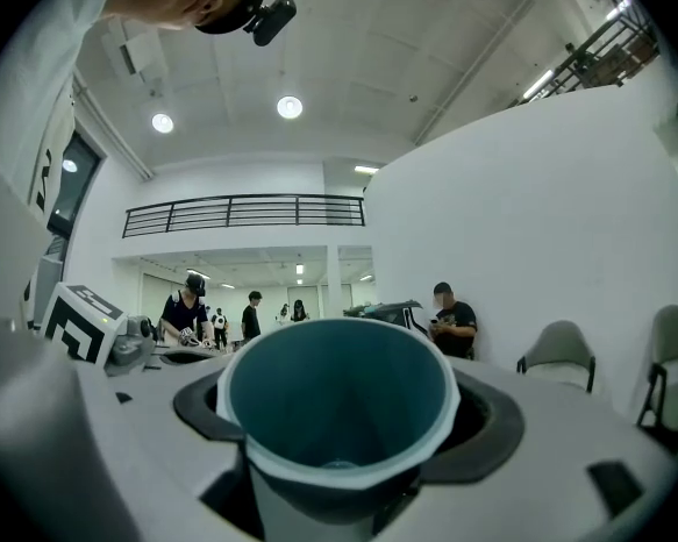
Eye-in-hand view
Guess how far the spot at (345, 228) is from the lens. Measure in metres.
=> 3.72 meters.
Quick one: depth of the spot at (352, 234)? Measure in metres.
=> 3.72 meters.
Where along the depth axis is the spot at (263, 309), counting from the camera? Measure in metres.
=> 6.37 meters.
distance camera the spot at (457, 263)
Measure in metres.
=> 1.62 meters.
